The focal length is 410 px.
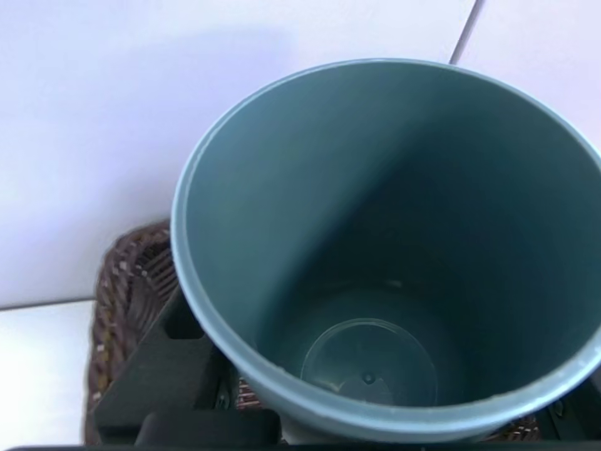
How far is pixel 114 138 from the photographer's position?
0.208m

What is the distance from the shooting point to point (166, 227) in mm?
249

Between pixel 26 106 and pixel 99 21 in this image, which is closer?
pixel 99 21

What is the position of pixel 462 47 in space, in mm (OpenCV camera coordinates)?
(79, -87, 189)

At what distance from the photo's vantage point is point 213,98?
0.197m

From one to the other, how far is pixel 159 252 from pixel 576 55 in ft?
0.851

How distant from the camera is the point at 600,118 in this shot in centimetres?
24.3

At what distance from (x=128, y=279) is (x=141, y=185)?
0.054m

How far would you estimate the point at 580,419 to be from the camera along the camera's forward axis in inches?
3.02

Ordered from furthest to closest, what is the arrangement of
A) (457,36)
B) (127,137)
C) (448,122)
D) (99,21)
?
1. (127,137)
2. (457,36)
3. (99,21)
4. (448,122)

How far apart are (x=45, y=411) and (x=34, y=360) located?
3.9 centimetres

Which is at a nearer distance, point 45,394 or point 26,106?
point 26,106

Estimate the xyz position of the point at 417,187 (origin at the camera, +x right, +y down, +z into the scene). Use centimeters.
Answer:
(3.8, -1.2, 12.9)

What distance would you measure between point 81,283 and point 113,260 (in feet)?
0.361

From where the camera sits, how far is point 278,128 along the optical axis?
0.364 feet

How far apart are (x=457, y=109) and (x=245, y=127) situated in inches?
2.25

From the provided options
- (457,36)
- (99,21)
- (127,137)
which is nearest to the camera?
(99,21)

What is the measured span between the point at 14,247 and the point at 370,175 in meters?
0.248

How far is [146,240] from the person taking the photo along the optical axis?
9.60 inches

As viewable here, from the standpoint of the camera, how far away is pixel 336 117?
117mm

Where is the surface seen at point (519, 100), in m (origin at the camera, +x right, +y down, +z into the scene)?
(0.054, -0.031, 0.095)

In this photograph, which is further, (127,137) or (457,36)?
(127,137)

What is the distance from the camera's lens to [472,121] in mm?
106
